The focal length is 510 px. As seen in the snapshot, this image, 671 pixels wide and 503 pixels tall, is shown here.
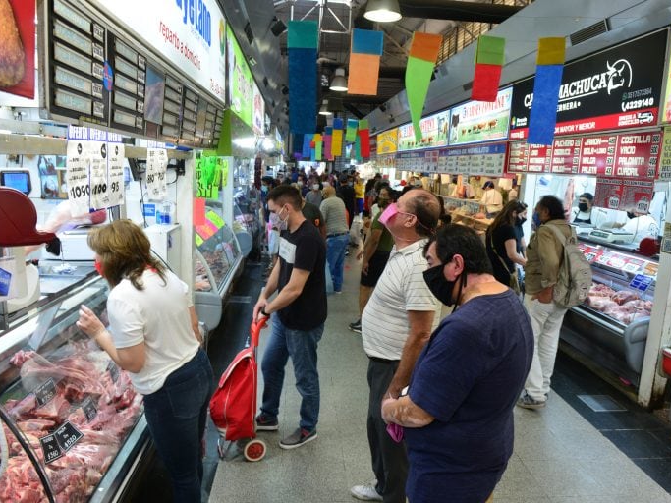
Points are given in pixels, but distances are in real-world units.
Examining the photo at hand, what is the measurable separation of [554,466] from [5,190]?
3743 mm

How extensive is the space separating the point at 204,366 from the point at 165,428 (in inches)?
14.1

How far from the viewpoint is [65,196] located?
4.81 m

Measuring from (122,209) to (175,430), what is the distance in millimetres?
1721

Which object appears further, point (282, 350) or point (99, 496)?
point (282, 350)

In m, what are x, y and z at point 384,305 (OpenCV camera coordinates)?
(0.26, 0.28, 2.68)

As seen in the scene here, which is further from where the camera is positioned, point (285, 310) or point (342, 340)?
point (342, 340)

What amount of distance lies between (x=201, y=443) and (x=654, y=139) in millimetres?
5167

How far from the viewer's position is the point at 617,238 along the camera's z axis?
5.96 m

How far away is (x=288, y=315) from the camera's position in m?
3.50

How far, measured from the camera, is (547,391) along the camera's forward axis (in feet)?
15.2

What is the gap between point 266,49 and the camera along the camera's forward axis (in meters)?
8.91

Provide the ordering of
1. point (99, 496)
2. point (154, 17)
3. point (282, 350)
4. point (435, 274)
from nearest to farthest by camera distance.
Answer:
point (435, 274) < point (99, 496) < point (154, 17) < point (282, 350)

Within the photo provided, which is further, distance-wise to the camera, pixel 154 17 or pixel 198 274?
pixel 198 274

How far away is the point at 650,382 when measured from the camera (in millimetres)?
4691

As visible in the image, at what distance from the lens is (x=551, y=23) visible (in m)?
5.81

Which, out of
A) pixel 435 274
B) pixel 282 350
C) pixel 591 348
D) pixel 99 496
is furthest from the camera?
pixel 591 348

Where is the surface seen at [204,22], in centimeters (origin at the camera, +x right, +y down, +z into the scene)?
(-119, -209, 465)

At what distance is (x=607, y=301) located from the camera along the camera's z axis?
5588 millimetres

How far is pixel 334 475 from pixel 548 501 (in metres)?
1.40

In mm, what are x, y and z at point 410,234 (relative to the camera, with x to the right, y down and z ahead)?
(404, -93, 2723)

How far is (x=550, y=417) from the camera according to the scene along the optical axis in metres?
4.38

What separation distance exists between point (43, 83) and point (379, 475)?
8.77ft
